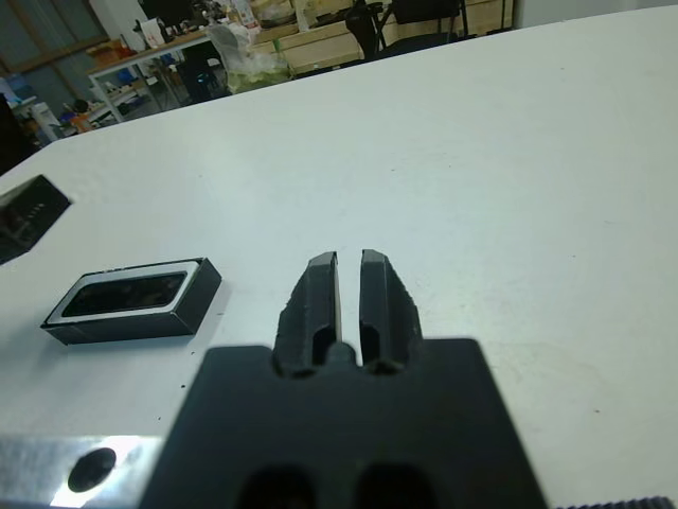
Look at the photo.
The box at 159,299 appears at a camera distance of 0.194 m.
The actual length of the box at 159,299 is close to 0.113 m.
